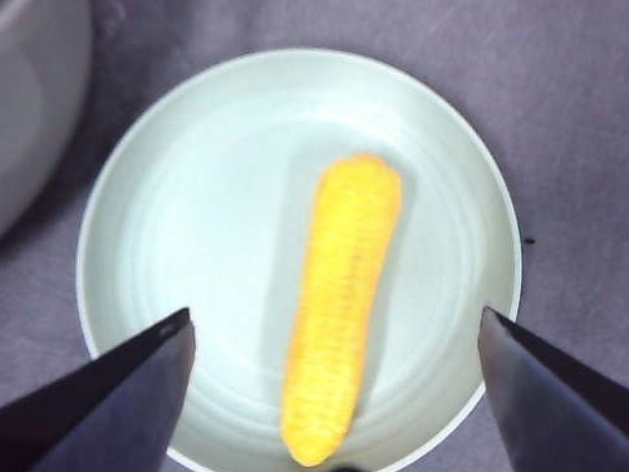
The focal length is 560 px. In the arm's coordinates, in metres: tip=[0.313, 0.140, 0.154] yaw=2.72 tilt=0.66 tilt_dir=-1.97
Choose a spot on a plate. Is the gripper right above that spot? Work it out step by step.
Plate: at (197, 214)
Going straight down, the gripper lands at: (337, 347)
Error right in the picture ≈ -0.071 m
Error up in the picture ≈ 0.066 m
Picture right, in the arm's axes = (cos(yaw), sin(yaw)) = (cos(2.72), sin(2.72)) = (-0.912, 0.409)
Picture up, in the arm's axes = (-sin(yaw), cos(yaw)) = (-0.409, -0.912)
Move = error right × picture right + error up × picture up = -0.071 × (-0.912, 0.409) + 0.066 × (-0.409, -0.912) = (0.038, -0.089) m
New position = tip + move = (0.313, 0.140) + (0.038, -0.089) = (0.351, 0.051) m
Length of the move = √(0.038² + (-0.089)²) = 0.097 m
Lined up (within 0.02 m)? 0.097 ≥ 0.02, so no
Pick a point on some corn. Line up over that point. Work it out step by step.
Corn: at (357, 202)
Going straight down, the gripper lands at: (337, 347)
Error right in the picture ≈ 0.008 m
Error up in the picture ≈ 0.061 m
Picture right, in the arm's axes = (cos(yaw), sin(yaw)) = (cos(2.72), sin(2.72)) = (-0.912, 0.409)
Picture up, in the arm's axes = (-sin(yaw), cos(yaw)) = (-0.409, -0.912)
Move = error right × picture right + error up × picture up = 0.008 × (-0.912, 0.409) + 0.061 × (-0.409, -0.912) = (-0.032, -0.052) m
New position = tip + move = (0.313, 0.140) + (-0.032, -0.052) = (0.281, 0.088) m
Length of the move = √((-0.032)² + (-0.052)²) = 0.061 m
Already lined up (within 0.02 m)? 0.061 ≥ 0.02, so no
